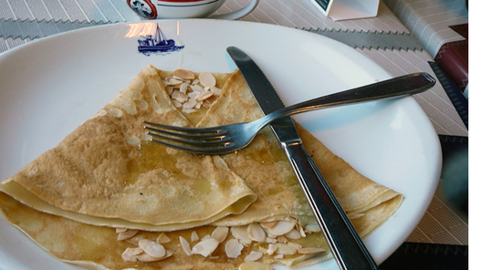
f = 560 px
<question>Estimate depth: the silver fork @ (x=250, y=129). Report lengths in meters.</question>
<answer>around 0.370 meters</answer>
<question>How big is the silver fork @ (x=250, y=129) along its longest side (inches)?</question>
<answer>around 7.4 inches</answer>
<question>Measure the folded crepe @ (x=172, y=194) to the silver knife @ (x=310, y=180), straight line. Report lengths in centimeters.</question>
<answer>around 8.1 centimeters</answer>
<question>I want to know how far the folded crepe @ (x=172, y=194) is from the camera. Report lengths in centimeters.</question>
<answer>around 33.2 centimeters</answer>
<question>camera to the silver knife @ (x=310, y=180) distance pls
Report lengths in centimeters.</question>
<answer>around 32.6 centimeters</answer>
